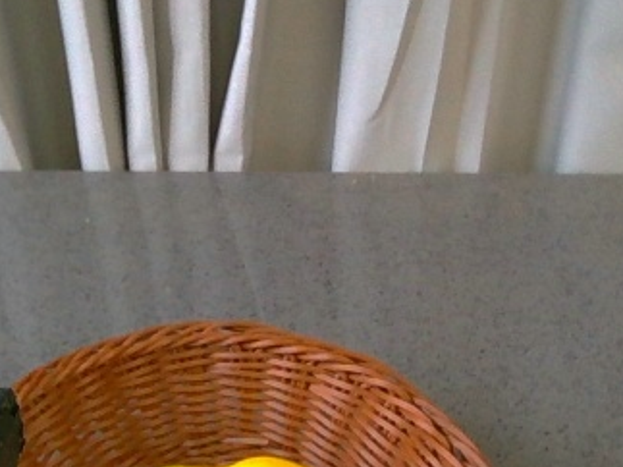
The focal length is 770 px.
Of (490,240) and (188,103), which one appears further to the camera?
(188,103)

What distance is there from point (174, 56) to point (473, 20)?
22.6 centimetres

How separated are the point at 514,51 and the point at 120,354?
0.395 meters

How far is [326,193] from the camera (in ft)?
2.039

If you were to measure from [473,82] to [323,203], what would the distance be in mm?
149

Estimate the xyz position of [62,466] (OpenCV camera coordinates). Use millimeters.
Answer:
(-115, 107, 347)

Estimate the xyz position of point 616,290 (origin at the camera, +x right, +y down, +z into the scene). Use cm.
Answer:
(20.2, 3.8, 51.7)

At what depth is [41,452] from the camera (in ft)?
1.117

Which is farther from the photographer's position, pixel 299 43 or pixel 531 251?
pixel 299 43

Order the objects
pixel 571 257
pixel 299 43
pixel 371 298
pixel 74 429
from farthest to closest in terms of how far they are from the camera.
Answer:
1. pixel 299 43
2. pixel 571 257
3. pixel 371 298
4. pixel 74 429

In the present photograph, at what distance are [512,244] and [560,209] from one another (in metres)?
0.068

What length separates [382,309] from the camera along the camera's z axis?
496 millimetres

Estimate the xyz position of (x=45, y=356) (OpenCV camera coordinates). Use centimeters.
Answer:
(-16.1, 7.4, 45.5)

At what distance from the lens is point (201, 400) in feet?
1.228

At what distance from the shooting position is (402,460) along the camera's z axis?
335 millimetres

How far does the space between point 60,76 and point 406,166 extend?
0.297m

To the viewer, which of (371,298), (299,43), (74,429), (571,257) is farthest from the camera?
(299,43)

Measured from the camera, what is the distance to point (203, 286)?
0.516m

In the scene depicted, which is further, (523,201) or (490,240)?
(523,201)

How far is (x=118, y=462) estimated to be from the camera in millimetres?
361

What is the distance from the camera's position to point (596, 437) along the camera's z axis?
0.407 m

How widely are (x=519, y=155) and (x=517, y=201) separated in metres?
0.061

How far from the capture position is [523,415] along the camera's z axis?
419mm
